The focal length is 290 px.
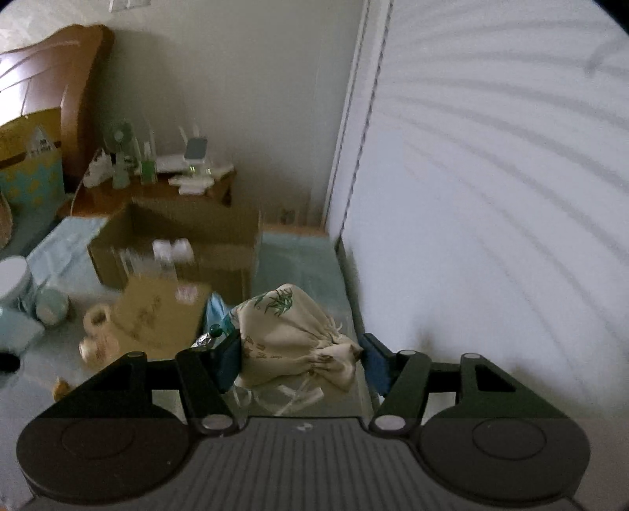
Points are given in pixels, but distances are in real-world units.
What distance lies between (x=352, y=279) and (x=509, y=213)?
332mm

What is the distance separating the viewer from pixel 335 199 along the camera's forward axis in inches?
35.02

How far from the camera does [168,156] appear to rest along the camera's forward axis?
0.878m

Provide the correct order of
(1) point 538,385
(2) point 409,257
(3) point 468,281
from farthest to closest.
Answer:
(2) point 409,257 > (3) point 468,281 > (1) point 538,385

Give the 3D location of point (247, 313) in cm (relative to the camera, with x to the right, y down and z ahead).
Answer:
(-2.6, 1.9, 12.9)

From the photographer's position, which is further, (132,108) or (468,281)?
(132,108)

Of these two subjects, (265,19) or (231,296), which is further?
(265,19)

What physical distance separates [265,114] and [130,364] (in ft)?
3.203

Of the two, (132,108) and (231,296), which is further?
(132,108)

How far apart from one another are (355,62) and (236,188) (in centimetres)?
60.6

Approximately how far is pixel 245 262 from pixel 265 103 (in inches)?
27.44

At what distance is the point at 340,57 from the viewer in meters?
0.767

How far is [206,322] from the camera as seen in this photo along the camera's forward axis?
0.264 metres

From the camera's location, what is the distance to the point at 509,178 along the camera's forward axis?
0.442 feet

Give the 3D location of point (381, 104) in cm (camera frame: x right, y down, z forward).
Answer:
(11.2, -24.5, 37.7)

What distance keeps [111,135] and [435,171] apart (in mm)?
876

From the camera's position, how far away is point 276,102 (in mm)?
858

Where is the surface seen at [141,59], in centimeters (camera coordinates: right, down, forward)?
(-57.5, -73.4, 70.9)

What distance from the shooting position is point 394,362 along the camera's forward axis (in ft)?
0.322

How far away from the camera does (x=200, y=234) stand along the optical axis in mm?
441

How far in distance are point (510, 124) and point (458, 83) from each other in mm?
81

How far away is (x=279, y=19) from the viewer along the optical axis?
2.254 feet

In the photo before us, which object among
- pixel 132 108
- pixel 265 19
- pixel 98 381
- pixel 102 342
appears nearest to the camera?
pixel 98 381
